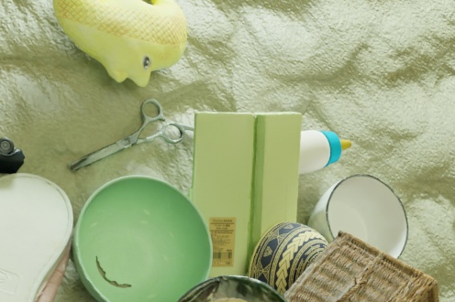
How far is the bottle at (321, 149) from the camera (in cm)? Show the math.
Edge pixels: (298, 144), (351, 144)
Physical size ~ 6.4 cm
Size in the image = 351 - 298 = 53 px
Focal length ~ 840 px
Depth = focal length * physical size / size in the image = 840 * 6.4 / 53 = 101.4 cm
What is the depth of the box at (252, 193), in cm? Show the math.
Edge pixels: (248, 113), (240, 275)
Physical size ~ 18.0 cm
Size in the image = sqrt((248 - 240)**2 + (275 - 113)**2) = 162 px
Depth = focal length * physical size / size in the image = 840 * 18.0 / 162 = 93.3 cm
